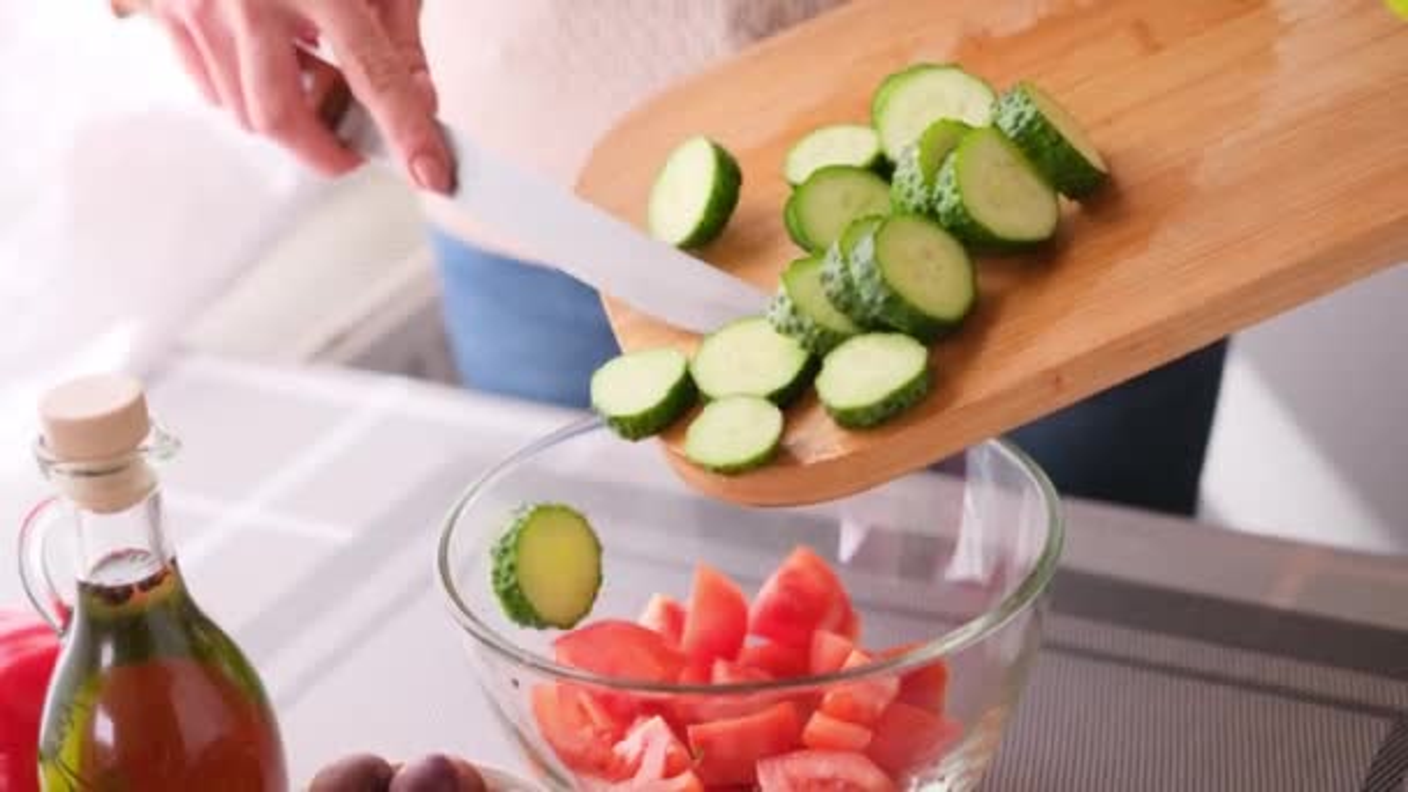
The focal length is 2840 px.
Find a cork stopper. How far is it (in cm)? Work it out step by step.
Pixel: (98, 438)
Edge pixels: (84, 378), (116, 510)
Size in pixels = √((116 − 84)² + (510 − 378)²) = 136 px
Real size ≈ 4.0 cm
Distance from the camera = focal length × real size / size in pixels = 2840 × 4.0 / 136 = 83.5 cm
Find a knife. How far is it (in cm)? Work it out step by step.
Pixel: (575, 232)
Edge pixels: (339, 116), (760, 311)
Size in pixels = √((760 − 339)² + (311 − 116)²) = 464 px
Real size ≈ 16.4 cm
Distance from the camera = focal length × real size / size in pixels = 2840 × 16.4 / 464 = 100.4 cm
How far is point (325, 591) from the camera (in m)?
1.13
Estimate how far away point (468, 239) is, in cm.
133.0
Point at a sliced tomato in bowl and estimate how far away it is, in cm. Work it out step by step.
Pixel: (800, 600)
Edge pixels: (749, 626), (839, 584)
Size in pixels = √((839 − 749)² + (626 − 584)²) = 99 px
Real size ≈ 3.5 cm
Distance from the camera = focal length × real size / size in pixels = 2840 × 3.5 / 99 = 100.4 cm
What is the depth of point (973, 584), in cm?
103.1
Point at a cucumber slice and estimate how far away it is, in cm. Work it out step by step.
Pixel: (927, 103)
Edge pixels: (871, 119), (987, 86)
Size in pixels = √((987 − 871)² + (119 − 86)²) = 121 px
Real size ≈ 4.4 cm
Distance from the camera = focal length × real size / size in pixels = 2840 × 4.4 / 121 = 103.3 cm
